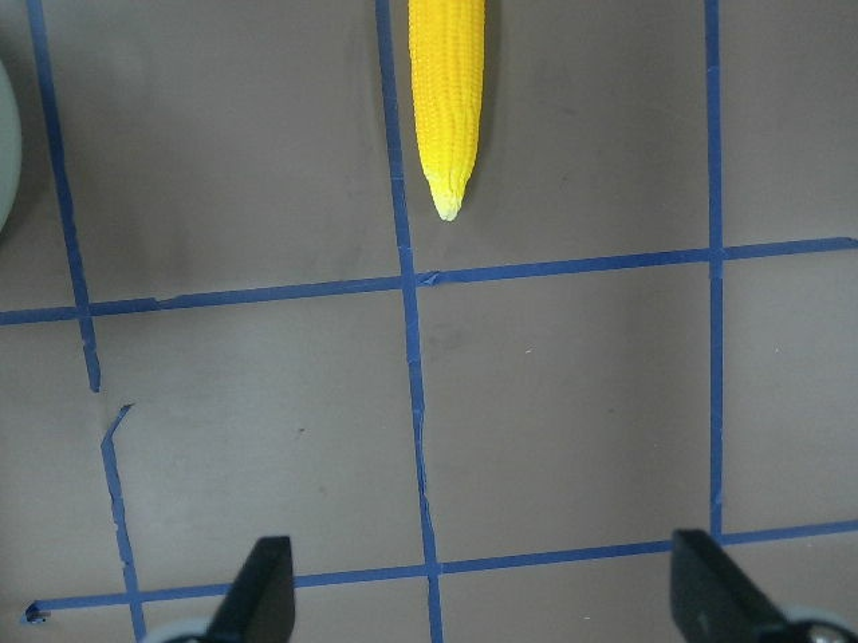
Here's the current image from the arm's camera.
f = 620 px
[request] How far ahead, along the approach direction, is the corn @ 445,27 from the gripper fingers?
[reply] About 25.9 centimeters along the axis.
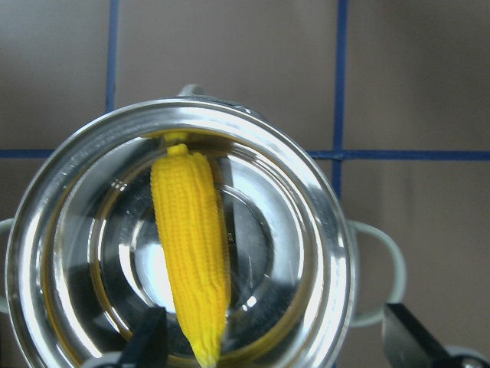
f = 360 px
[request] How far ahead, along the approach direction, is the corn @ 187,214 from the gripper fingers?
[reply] About 11.6 centimeters along the axis.
